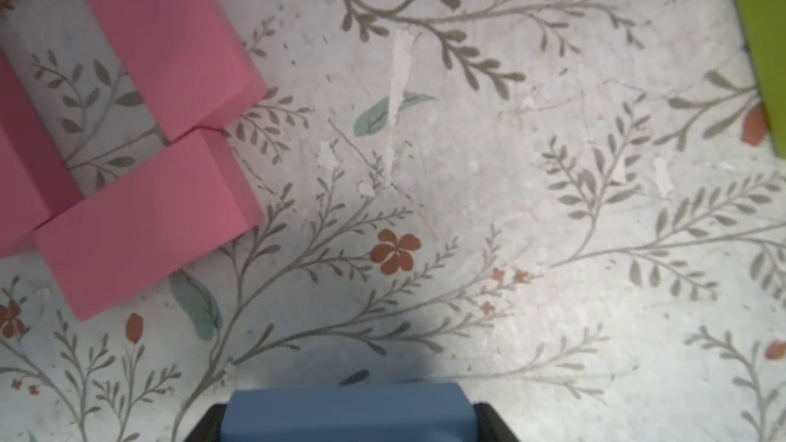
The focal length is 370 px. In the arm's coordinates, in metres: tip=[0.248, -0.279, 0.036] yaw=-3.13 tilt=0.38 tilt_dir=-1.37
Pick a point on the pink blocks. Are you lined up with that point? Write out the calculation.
Pink blocks: pixel (140, 203)
Spot straight below the gripper: (349, 422)
Offset right in the picture ≈ -0.058 m
Offset up in the picture ≈ 0.052 m
Picture right, in the arm's axes = (cos(yaw), sin(yaw)) = (cos(-3.13), sin(-3.13)) = (-1.000, -0.012)
Picture up, in the arm's axes = (-sin(yaw), cos(yaw)) = (0.012, -1.000)
Move = offset right × picture right + offset up × picture up = -0.058 × (-1.000, -0.012) + 0.052 × (0.012, -1.000) = (0.059, -0.051) m
Goal = tip + move = (0.248, -0.279) + (0.059, -0.051) = (0.307, -0.330) m
Length of the move = √(0.059² + (-0.051)²) = 0.078 m
Lined up (within 0.02 m)? 0.078 ≥ 0.02, so no
